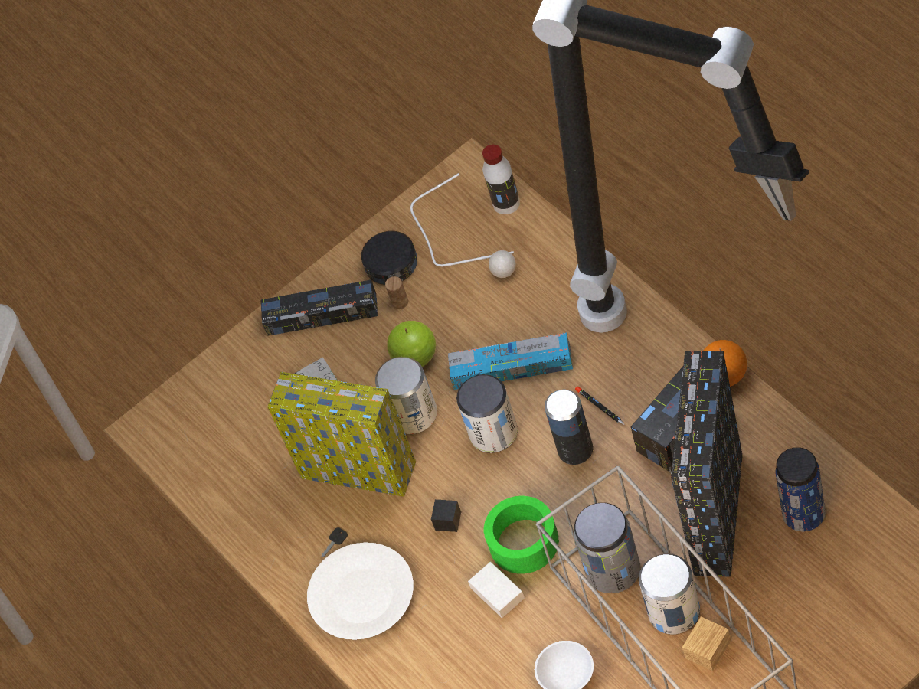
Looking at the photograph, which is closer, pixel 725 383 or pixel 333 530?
pixel 725 383

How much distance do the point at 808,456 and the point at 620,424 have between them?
0.354m

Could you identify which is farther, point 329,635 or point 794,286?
point 794,286

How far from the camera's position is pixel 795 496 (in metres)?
3.552

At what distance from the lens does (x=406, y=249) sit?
157.47 inches

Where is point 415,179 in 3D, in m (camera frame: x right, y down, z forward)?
(-0.085, -0.319, 4.942)

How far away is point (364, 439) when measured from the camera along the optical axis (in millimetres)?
3671

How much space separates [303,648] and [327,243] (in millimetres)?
859

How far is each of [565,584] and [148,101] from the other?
1.903m

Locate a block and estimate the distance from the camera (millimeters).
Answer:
(706, 643), 3534 millimeters

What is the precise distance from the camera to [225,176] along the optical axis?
5.034 meters

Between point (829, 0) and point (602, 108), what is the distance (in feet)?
1.628

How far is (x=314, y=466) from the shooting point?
3.797 meters

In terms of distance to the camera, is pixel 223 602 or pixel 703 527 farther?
pixel 223 602

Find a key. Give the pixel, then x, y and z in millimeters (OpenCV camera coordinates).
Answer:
[335, 539], at (-183, 288, 3773)

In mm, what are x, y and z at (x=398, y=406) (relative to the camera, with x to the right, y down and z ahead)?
(-90, 92, 3784)

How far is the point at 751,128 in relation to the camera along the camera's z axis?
3.410m

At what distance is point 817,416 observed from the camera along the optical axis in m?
4.489

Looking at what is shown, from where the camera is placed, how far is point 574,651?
3.588 meters
